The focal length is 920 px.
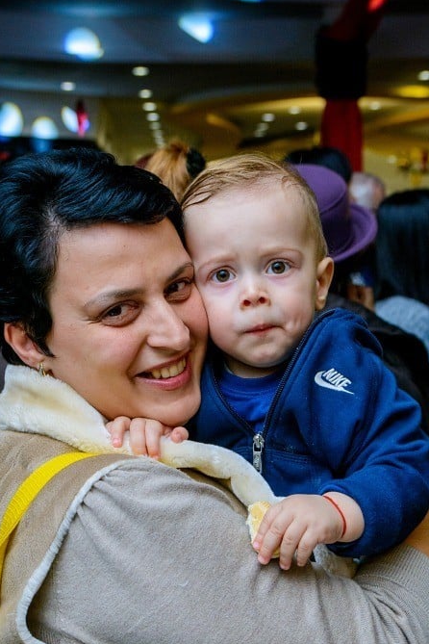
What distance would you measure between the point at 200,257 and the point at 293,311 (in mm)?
165

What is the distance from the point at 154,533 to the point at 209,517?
0.07m

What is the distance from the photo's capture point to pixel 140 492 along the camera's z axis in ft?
3.56

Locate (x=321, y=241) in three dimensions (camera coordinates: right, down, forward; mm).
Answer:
(176, -133, 1539)

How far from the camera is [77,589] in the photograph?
1.08m

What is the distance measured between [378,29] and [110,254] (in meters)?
11.5

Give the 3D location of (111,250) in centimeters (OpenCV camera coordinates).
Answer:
(-14, -9, 123)

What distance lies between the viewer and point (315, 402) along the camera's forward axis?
134 centimetres

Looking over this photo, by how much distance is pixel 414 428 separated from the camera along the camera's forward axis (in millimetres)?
1326

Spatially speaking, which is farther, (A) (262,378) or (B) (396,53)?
(B) (396,53)

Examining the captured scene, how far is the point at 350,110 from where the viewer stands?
11.0 metres

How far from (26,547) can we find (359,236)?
5.75 ft

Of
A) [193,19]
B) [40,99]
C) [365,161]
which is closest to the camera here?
[193,19]

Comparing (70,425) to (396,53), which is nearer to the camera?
(70,425)

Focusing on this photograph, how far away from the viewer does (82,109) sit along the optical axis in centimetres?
1379

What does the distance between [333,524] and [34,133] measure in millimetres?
13376

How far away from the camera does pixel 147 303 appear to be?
1.27 m

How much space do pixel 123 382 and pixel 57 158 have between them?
328 mm

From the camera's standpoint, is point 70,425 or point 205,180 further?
point 205,180

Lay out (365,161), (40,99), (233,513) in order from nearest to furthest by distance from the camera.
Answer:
(233,513), (40,99), (365,161)

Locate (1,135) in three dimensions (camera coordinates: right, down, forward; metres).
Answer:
(-3.13, -2.74, 13.64)

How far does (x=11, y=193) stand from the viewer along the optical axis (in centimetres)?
127

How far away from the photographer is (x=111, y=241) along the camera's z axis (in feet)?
4.05
